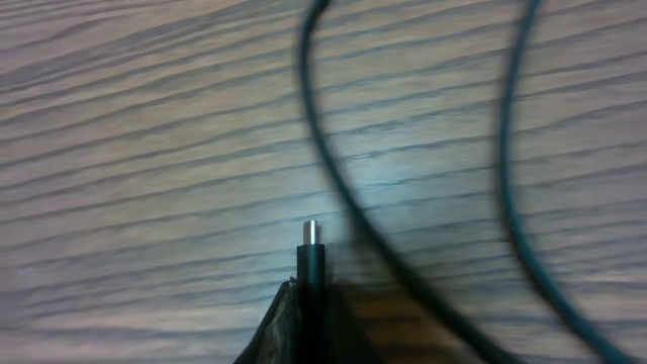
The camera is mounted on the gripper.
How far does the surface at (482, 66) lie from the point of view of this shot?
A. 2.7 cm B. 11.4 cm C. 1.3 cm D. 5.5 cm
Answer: B
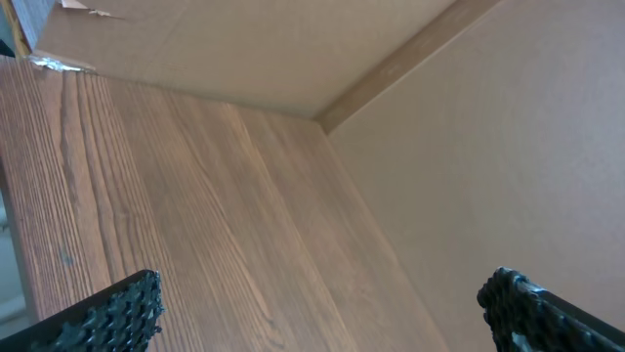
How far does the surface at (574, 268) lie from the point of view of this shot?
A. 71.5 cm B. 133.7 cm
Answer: A
